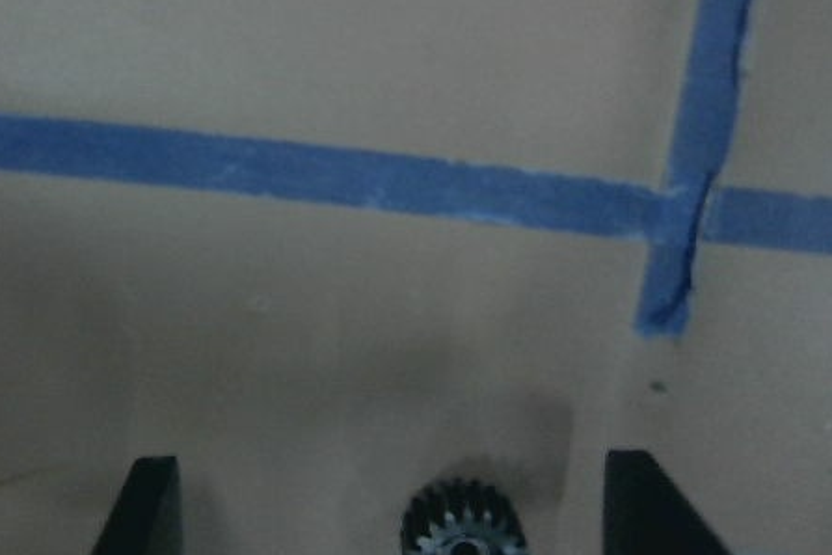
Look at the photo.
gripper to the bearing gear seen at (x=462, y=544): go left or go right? With the gripper as reference, the bearing gear seen at (x=462, y=544) sits to the right.
